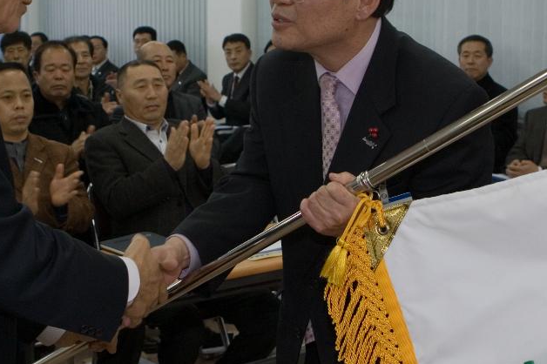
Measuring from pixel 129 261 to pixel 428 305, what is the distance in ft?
1.80

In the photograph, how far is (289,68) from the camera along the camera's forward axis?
1.95 meters

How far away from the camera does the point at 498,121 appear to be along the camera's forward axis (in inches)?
231

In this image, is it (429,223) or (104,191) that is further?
(104,191)

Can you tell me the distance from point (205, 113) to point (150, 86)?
2.50m

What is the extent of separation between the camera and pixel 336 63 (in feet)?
6.08

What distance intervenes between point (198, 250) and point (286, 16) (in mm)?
512

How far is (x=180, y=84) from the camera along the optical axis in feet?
26.4

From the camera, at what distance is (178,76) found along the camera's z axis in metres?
8.44

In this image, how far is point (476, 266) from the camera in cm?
139

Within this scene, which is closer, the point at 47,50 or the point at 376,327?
the point at 376,327

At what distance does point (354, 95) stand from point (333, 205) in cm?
40

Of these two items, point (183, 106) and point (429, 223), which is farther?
point (183, 106)

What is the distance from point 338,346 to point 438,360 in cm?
15

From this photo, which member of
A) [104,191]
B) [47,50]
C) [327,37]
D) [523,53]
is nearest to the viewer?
[327,37]

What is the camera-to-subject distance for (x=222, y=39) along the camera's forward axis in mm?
8836

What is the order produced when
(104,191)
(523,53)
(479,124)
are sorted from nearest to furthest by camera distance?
1. (479,124)
2. (104,191)
3. (523,53)

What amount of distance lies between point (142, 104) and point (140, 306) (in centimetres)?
215

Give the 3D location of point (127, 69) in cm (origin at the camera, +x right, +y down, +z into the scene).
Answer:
(-59, -46, 385)

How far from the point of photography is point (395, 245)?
1.40m

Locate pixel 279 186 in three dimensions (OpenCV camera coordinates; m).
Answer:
(0.01, 0.01, 1.89)

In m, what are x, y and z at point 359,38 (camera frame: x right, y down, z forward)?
(0.17, -0.28, 1.84)

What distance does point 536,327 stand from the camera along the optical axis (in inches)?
53.8
